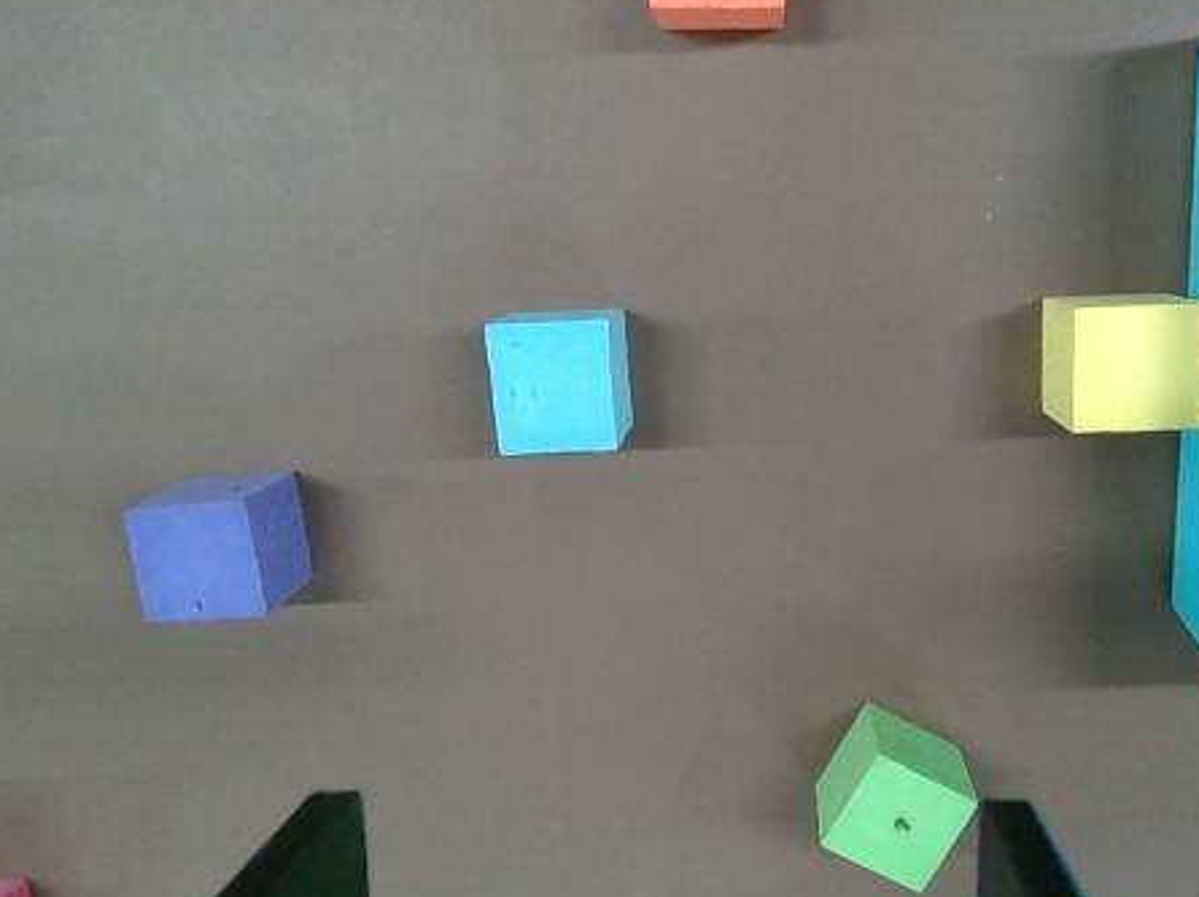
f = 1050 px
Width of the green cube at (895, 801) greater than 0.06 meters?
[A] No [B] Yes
B
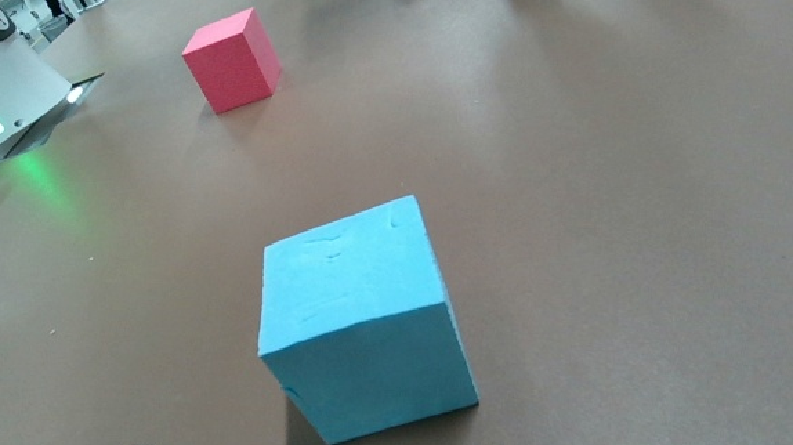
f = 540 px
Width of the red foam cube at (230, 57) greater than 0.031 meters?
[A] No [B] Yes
B
